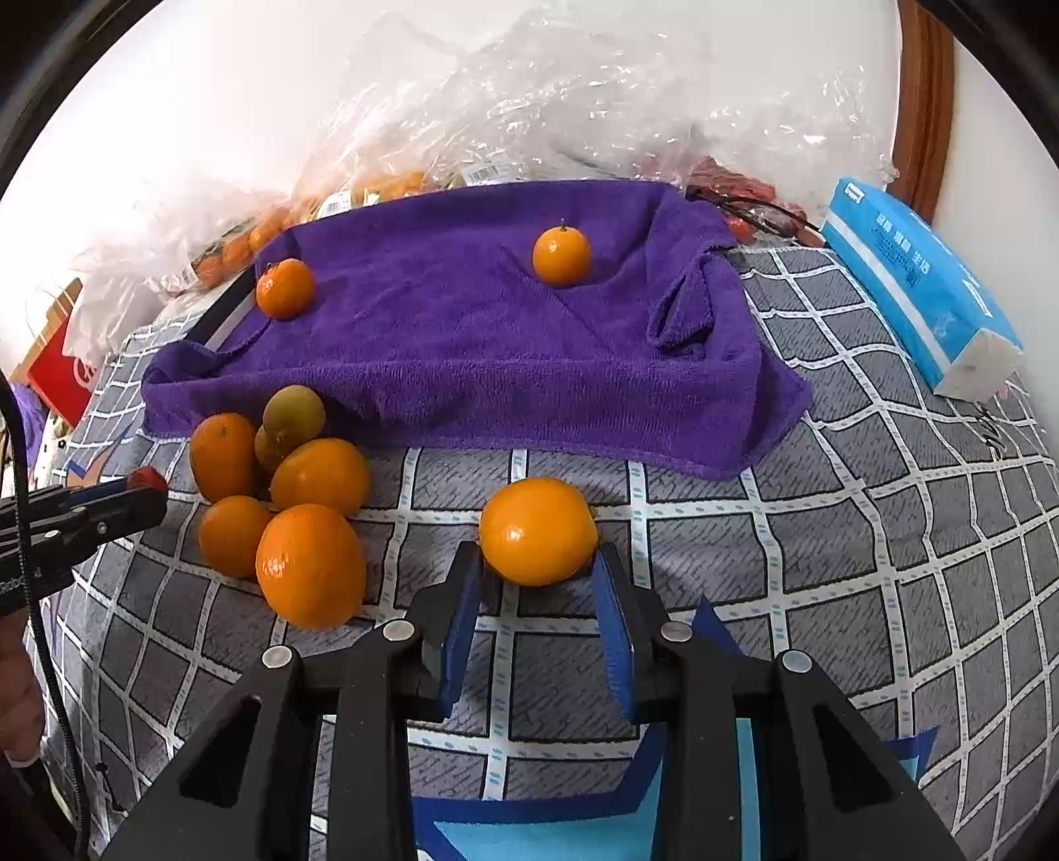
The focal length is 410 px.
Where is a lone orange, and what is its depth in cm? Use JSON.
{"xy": [538, 532], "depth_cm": 10.4}
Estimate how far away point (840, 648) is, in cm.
8.9
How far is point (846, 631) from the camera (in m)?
0.09
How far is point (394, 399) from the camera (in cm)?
14.0
